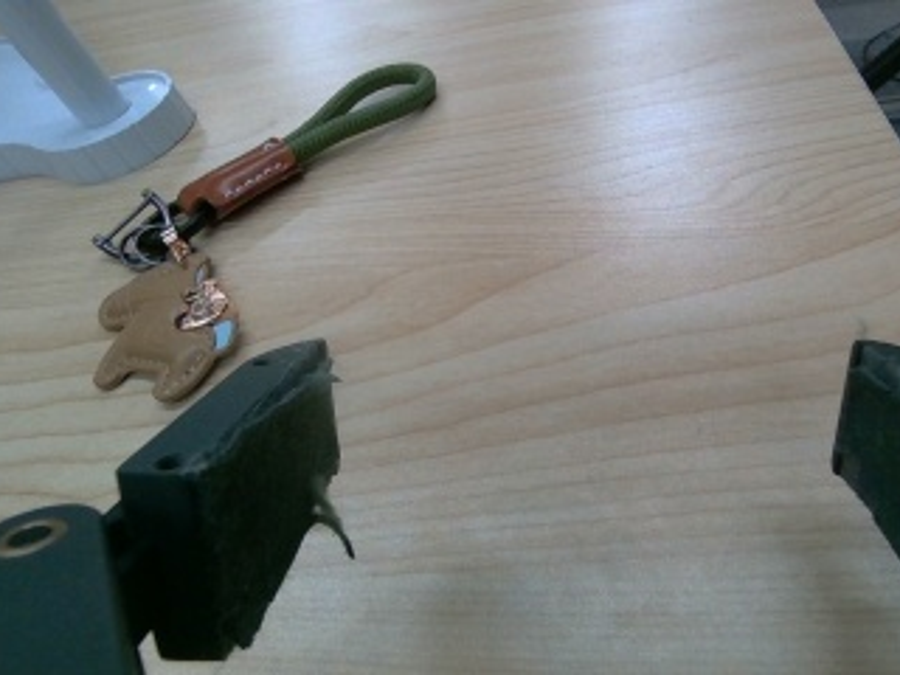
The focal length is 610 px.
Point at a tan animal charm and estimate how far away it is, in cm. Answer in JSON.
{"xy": [170, 313], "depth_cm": 17.4}
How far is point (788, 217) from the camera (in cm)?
16.5
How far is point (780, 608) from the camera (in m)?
0.105
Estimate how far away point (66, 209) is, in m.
0.231
